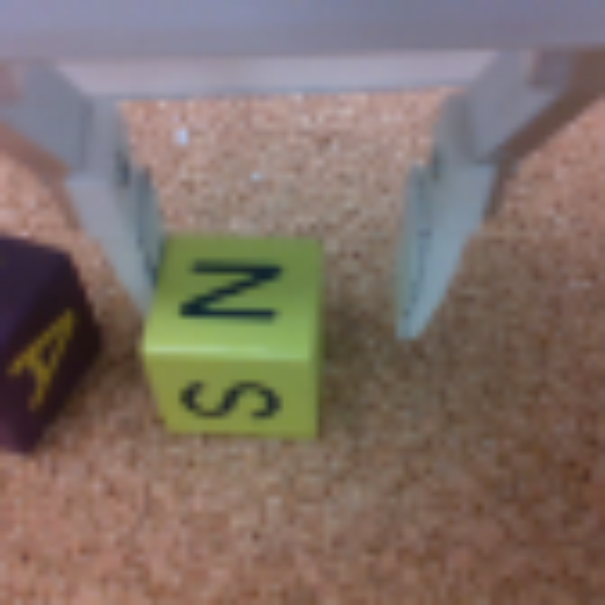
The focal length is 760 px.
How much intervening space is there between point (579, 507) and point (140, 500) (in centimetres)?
9.0

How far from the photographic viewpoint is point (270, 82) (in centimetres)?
23.9

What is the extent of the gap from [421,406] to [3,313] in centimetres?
9.0

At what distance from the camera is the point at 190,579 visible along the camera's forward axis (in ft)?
0.491

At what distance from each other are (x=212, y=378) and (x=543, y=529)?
75 mm

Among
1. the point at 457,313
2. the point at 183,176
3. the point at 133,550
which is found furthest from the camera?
the point at 183,176

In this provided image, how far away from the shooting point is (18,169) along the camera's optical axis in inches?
8.83

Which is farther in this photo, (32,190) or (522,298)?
(32,190)

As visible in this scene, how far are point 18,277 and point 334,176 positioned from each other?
96 millimetres

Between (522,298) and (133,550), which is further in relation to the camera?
(522,298)

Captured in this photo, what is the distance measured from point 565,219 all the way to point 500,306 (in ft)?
0.118

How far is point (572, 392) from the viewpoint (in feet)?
0.561

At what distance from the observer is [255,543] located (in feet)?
0.503

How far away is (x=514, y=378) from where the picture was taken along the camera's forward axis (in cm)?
17.4

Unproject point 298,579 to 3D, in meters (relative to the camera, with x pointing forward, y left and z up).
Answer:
(0.149, 0.002, -0.054)

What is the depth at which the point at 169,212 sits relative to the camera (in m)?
0.208

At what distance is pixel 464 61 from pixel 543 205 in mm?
55

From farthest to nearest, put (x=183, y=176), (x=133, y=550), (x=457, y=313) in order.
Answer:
(x=183, y=176), (x=457, y=313), (x=133, y=550)

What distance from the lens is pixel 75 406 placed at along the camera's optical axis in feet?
0.574

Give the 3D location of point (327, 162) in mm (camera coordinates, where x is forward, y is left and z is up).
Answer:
(220, -5, 41)

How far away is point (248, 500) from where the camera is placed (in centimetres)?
15.9

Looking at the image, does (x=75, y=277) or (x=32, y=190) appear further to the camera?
(x=32, y=190)

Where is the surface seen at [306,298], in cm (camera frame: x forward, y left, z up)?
(16.4, 0.1, 0.1)
